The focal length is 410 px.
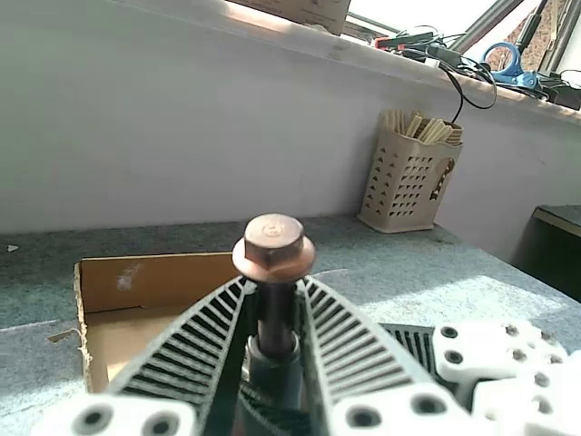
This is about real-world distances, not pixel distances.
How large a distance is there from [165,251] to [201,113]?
0.17 metres

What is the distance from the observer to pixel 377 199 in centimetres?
66.8

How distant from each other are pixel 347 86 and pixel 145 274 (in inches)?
15.38

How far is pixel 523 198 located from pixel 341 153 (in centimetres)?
59.5

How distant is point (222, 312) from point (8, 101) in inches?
15.12

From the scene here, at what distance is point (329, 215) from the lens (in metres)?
0.69

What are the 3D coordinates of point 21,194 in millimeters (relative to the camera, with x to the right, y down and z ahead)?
(-274, -24, 417)

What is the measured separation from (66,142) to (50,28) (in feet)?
0.35

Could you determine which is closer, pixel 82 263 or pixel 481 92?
pixel 82 263

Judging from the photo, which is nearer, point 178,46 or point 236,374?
point 236,374

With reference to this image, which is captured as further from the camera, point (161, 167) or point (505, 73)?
point (505, 73)

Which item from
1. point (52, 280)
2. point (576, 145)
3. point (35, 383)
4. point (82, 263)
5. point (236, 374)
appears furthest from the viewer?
point (576, 145)

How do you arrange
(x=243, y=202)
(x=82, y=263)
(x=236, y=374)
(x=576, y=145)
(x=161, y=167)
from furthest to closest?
(x=576, y=145)
(x=243, y=202)
(x=161, y=167)
(x=82, y=263)
(x=236, y=374)

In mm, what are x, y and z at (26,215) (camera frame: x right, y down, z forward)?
(-275, -2, 429)

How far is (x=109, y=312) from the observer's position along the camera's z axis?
1.139 feet

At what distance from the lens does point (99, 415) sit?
0.07 m

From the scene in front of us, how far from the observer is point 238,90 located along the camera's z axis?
1.627 feet

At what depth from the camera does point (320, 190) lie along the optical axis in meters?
0.65

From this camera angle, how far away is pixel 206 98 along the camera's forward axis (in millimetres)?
479

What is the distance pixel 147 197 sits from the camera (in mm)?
495

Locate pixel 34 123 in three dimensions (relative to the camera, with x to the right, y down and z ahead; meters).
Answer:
(-0.246, -0.091, 0.396)

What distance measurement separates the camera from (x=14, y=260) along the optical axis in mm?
390

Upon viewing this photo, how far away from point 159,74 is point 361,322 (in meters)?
0.41
